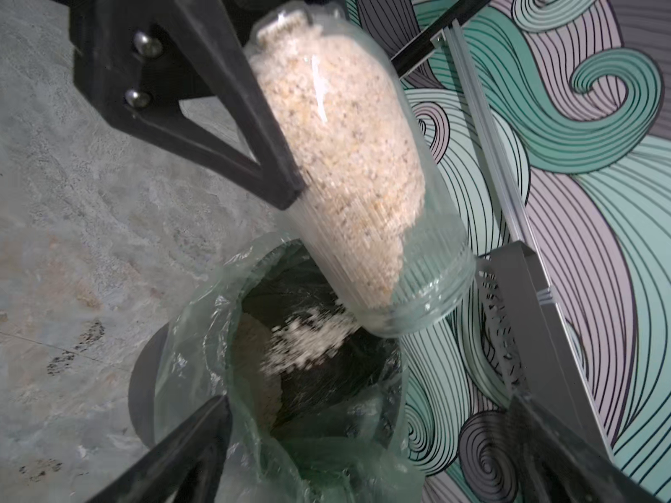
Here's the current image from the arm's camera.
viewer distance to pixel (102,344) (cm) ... 34.7
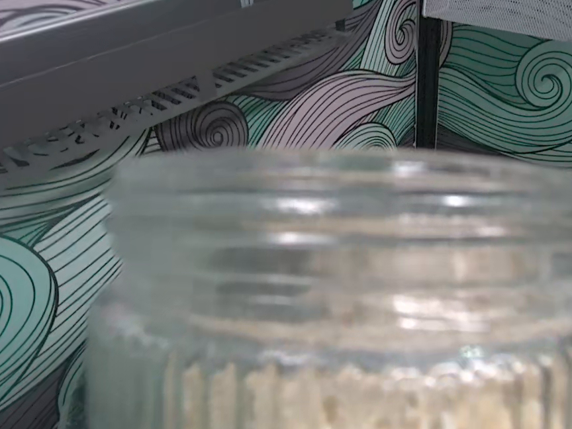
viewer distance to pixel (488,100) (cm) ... 76.4
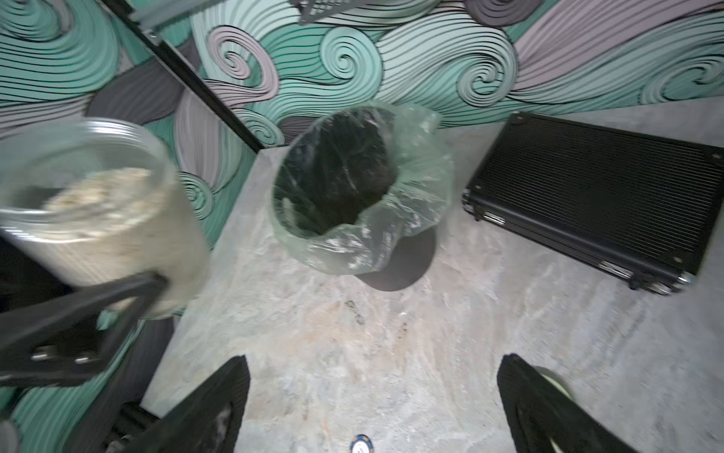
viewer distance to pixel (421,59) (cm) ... 52.9
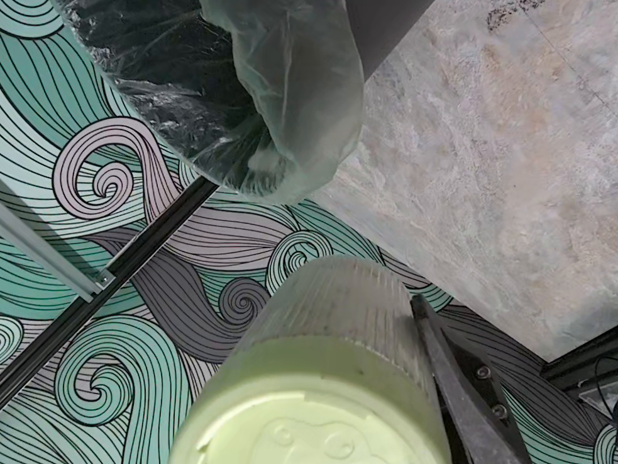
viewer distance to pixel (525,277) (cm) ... 55.7
